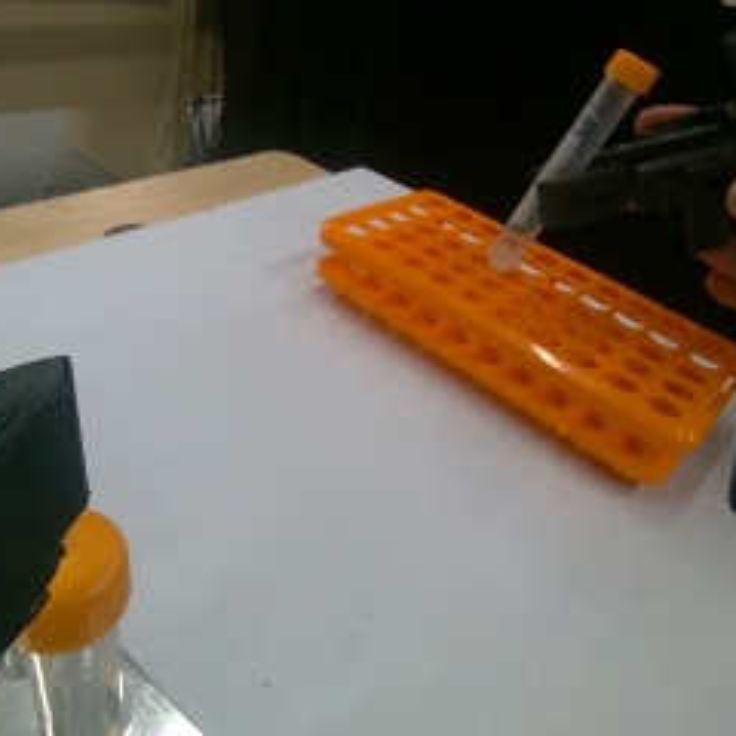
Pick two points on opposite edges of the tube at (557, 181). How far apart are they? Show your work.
True span ≈ 12.4 cm
Edge pixels: (500, 268), (640, 59)
Apparent span = √((640 - 500)² + (268 - 59)²) = 252 px
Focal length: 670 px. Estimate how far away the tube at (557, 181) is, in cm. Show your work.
Depth = focal length × true span / apparent span = 670 × 12.4 / 252 = 33.0 cm
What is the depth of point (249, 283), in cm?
43.2
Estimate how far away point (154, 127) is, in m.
1.794
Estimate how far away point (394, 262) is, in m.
0.389
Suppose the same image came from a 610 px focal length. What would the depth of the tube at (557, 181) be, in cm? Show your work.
Depth = focal length × true span / apparent span = 610 × 12.4 / 252 = 30.0 cm
